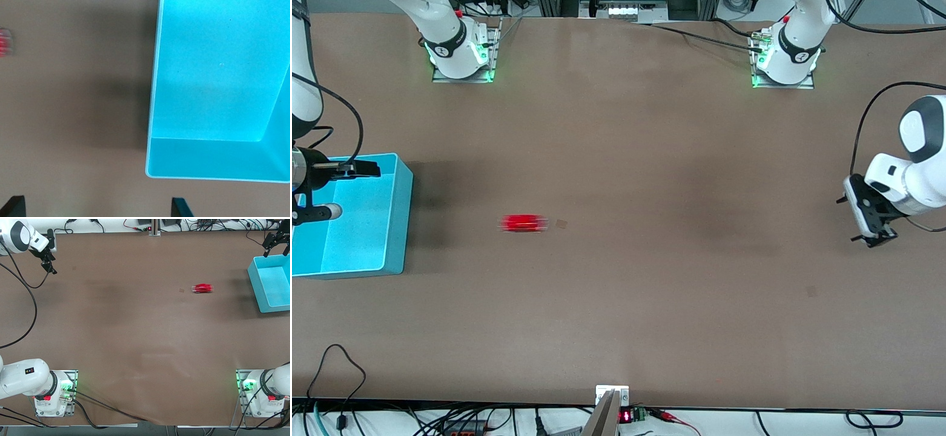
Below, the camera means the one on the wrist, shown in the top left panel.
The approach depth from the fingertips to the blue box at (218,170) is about twenty-four centimetres.
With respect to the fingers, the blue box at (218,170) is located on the right.
